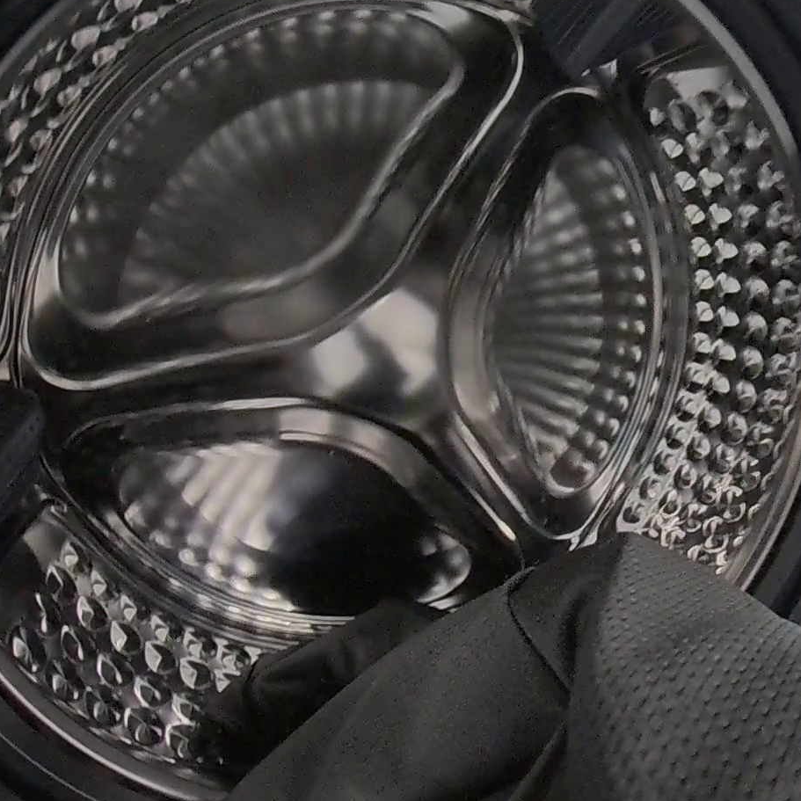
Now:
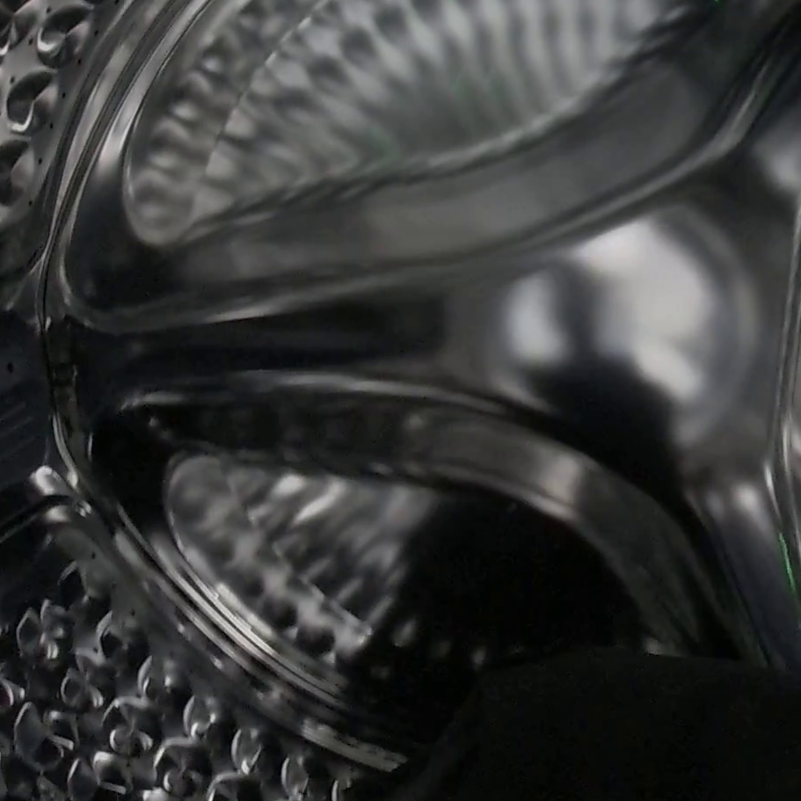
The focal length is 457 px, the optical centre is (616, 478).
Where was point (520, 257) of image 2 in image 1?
[308, 323]
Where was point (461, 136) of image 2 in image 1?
[269, 259]
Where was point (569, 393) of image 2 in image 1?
[344, 387]
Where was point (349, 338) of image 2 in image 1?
[224, 375]
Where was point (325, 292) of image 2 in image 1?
[207, 351]
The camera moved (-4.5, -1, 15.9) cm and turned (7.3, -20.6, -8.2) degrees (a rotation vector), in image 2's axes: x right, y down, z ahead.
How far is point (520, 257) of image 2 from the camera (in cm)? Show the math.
Same point in image 1: (308, 323)
Lens distortion: too large to triangulate
Depth by eye ~ 12.6 cm
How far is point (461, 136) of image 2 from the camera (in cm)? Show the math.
Same point in image 1: (269, 259)
Lens distortion: too large to triangulate
Depth by eye ~ 11.7 cm
